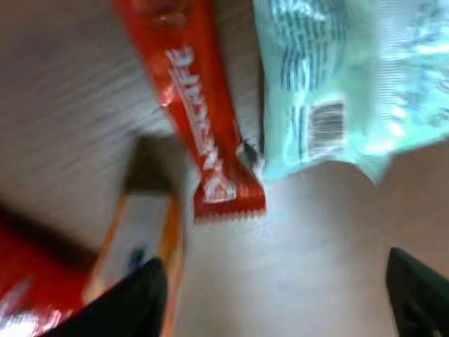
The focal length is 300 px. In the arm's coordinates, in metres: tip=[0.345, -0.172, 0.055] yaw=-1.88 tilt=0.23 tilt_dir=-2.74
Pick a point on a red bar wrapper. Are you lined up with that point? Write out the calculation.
Red bar wrapper: at (179, 50)
Spot straight below the gripper: (250, 171)
Error right in the image ≈ -0.023 m
Error up in the image ≈ 0.057 m
Image right, in the arm's axes = (cos(yaw), sin(yaw)) = (cos(-1.88), sin(-1.88)) = (-0.304, -0.953)
Image up, in the arm's axes = (-sin(yaw), cos(yaw)) = (0.953, -0.304)
Move = error right * image right + error up * image up = -0.023 * (-0.304, -0.953) + 0.057 * (0.953, -0.304) = (0.061, 0.005) m
New position = tip + move = (0.345, -0.172) + (0.061, 0.005) = (0.406, -0.167) m
Length of the move = sqrt(0.061^2 + 0.005^2) = 0.061 m
Lined up (within 0.02 m)? 0.061 >= 0.02, so no
